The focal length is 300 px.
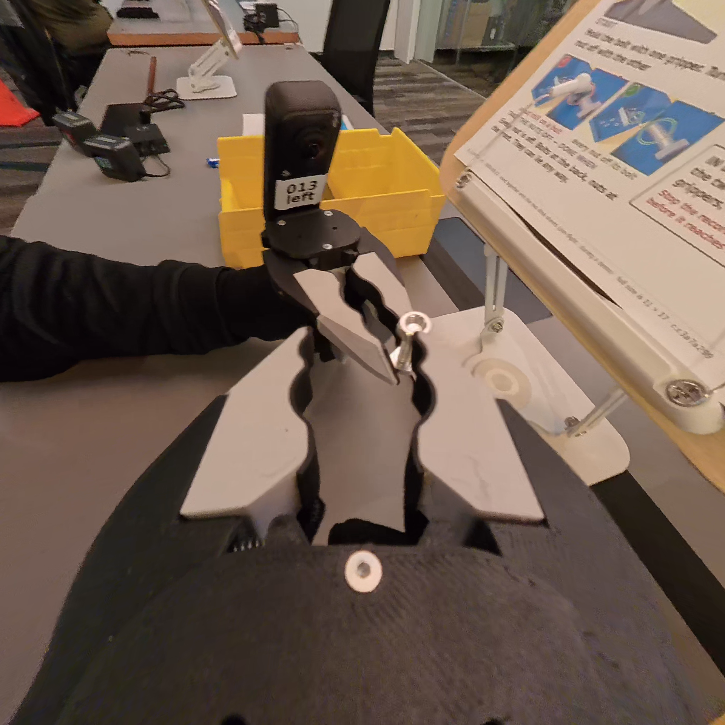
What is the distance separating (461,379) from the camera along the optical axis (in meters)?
0.100

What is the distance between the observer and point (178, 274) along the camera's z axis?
0.959ft

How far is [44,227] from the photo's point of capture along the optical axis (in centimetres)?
48.1

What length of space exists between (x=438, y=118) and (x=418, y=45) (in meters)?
2.196

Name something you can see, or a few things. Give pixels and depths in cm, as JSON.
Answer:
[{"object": "nut", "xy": [412, 322], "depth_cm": 16.4}]

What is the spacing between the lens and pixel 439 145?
96.68 inches

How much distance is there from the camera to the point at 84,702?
3.7 centimetres

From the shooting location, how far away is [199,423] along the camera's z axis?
0.083 meters

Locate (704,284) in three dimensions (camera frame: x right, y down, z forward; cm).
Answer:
(15.8, -3.6, 14.1)

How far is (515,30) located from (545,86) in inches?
216.93

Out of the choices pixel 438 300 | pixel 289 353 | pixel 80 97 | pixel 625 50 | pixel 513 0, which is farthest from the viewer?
pixel 513 0

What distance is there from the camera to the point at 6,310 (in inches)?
10.46

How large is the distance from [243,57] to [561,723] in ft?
5.813

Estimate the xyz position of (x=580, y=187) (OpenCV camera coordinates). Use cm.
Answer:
(13.6, -10.9, 18.9)

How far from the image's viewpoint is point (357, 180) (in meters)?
0.533

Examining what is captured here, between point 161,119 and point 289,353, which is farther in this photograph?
point 161,119

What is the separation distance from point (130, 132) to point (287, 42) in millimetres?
1193

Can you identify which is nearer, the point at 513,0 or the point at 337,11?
the point at 337,11
